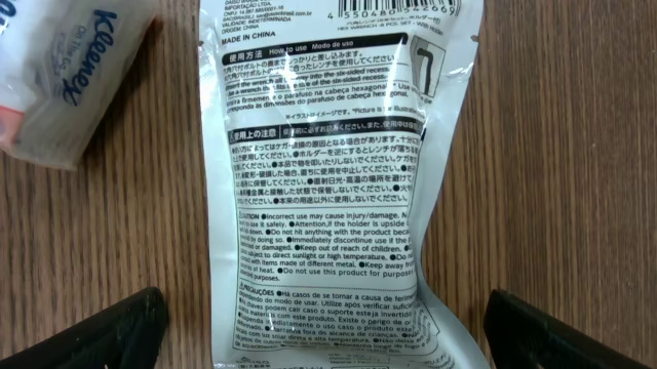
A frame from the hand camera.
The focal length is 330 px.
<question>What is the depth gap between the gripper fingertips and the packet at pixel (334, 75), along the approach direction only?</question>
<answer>0.5 inches</answer>
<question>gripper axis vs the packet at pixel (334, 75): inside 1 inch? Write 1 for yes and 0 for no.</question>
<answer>0</answer>
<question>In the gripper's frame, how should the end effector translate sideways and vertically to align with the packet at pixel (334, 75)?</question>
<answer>0.1 inches to the right and 2.4 inches up</answer>
